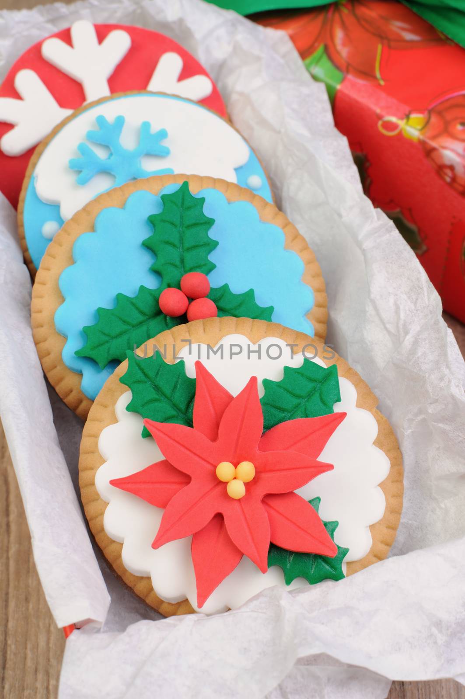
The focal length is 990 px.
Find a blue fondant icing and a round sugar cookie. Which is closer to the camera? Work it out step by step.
Blue fondant icing: pixel (132, 264), depth ≈ 25.4 cm
Round sugar cookie: pixel (236, 465), depth ≈ 22.1 cm
Depths: 22.1 < 25.4
Answer: round sugar cookie
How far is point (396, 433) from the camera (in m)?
0.255
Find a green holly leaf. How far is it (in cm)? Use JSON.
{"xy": [180, 236], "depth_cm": 25.2}
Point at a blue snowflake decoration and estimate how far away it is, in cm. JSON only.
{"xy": [118, 153], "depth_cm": 27.0}
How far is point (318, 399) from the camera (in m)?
0.234
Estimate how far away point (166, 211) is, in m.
0.253
